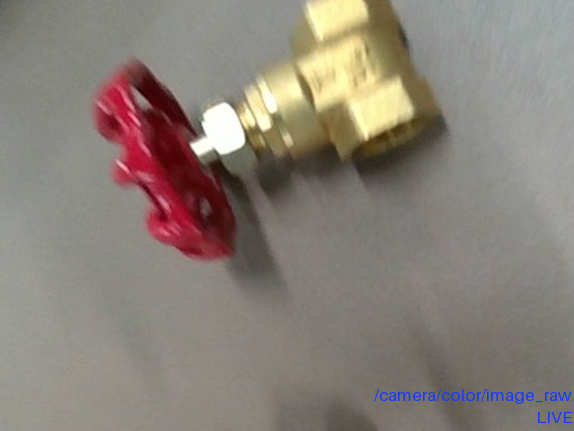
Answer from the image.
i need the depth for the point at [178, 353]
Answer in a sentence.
The image puts the point at [178, 353] at a depth of 0.202 m.

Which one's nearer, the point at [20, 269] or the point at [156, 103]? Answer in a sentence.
Of the point at [20, 269] and the point at [156, 103], the camera is closer to the point at [156, 103].

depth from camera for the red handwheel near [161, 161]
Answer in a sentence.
The distance between the lens and the red handwheel near [161, 161] is 0.152 m.

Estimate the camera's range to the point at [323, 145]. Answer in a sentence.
Along the camera's viewing axis, the point at [323, 145] is 0.167 m out.

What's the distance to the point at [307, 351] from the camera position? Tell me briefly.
The point at [307, 351] is at a depth of 0.185 m.

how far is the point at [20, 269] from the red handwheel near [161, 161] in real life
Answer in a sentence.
distance from the red handwheel near [161, 161] to the point at [20, 269] is roughly 0.100 m

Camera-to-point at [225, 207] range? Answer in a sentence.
The range from the camera to the point at [225, 207] is 0.174 m.

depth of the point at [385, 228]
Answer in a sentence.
The z-distance from the camera to the point at [385, 228] is 0.175 m.

